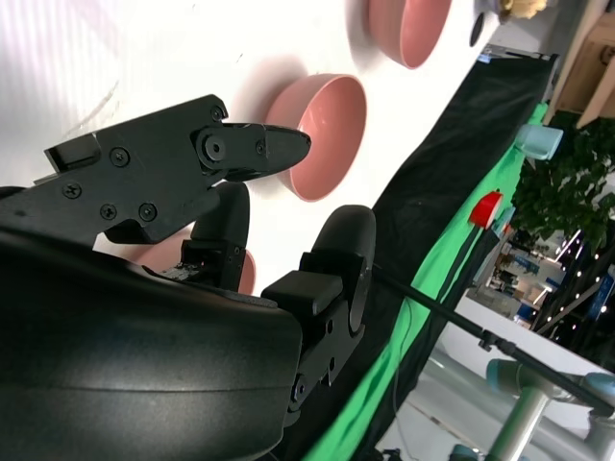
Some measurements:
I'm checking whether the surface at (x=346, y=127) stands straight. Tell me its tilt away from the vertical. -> approx. 24 degrees
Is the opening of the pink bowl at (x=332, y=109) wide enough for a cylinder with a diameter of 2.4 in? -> yes
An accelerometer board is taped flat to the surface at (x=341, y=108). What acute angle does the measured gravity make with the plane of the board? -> approx. 28 degrees
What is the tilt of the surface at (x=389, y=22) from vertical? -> approx. 18 degrees
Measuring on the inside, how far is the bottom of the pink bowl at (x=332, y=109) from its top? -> approx. 1.8 in
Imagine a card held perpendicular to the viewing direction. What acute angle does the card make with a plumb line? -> approx. 29 degrees
